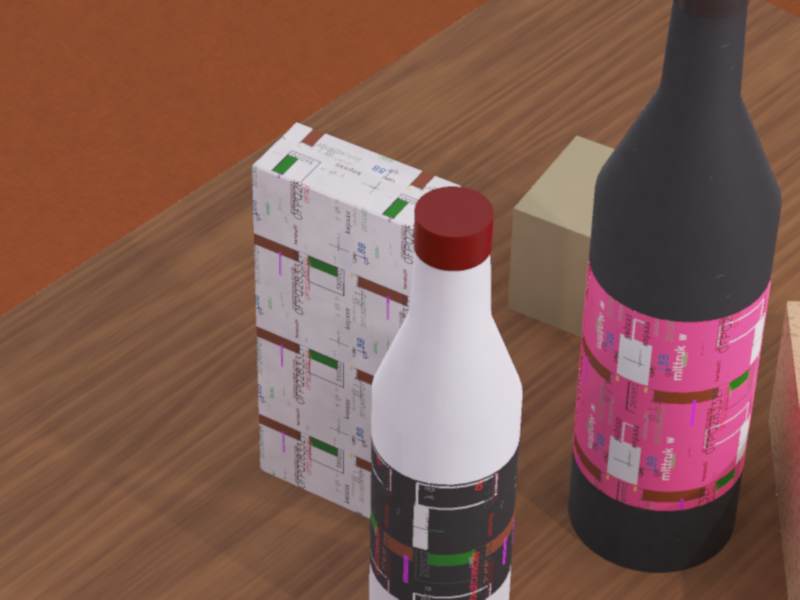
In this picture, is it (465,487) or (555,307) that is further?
(555,307)

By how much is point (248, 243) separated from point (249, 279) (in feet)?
0.090

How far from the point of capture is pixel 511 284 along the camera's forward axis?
128.0cm

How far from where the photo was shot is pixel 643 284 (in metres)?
1.056

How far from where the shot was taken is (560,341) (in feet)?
4.183

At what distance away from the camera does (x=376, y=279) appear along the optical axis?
1.087m

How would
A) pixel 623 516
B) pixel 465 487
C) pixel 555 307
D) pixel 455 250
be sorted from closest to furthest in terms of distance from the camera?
pixel 455 250 → pixel 465 487 → pixel 623 516 → pixel 555 307

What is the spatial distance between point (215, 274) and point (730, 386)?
316mm

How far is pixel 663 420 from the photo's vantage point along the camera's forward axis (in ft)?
3.611

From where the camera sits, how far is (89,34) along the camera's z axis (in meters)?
2.958

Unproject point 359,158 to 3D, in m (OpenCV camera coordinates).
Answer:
(-0.017, -0.059, 1.090)

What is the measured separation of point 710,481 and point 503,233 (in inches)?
9.67

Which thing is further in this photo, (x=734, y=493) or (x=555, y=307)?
(x=555, y=307)

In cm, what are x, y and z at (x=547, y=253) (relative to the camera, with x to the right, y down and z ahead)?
(7.0, -2.2, 125.5)

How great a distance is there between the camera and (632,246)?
104.8cm

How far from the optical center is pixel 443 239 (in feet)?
3.206

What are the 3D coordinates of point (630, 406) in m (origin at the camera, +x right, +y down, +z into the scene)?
(0.097, 0.045, 1.102)

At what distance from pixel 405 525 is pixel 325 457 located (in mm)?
118

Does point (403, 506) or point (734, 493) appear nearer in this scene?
point (403, 506)

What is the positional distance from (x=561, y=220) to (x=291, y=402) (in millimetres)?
169

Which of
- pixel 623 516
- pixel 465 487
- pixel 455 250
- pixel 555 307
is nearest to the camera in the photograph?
pixel 455 250

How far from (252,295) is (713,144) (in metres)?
0.339

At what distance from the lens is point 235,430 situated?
122.6 cm
